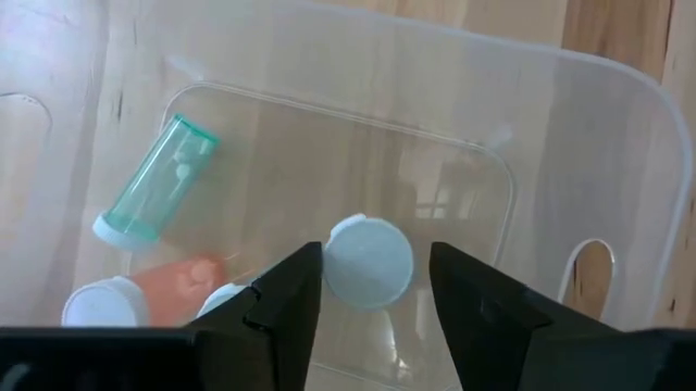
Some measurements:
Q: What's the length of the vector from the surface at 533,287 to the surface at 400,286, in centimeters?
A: Somewhere around 9.1 cm.
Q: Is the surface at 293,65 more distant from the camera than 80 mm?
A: yep
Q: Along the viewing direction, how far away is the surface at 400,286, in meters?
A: I'd estimate 0.102 m.
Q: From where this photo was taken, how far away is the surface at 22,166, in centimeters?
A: Around 18.5 cm.
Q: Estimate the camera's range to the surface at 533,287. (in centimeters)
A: Estimated at 16.0 cm.
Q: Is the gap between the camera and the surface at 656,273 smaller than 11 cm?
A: nope
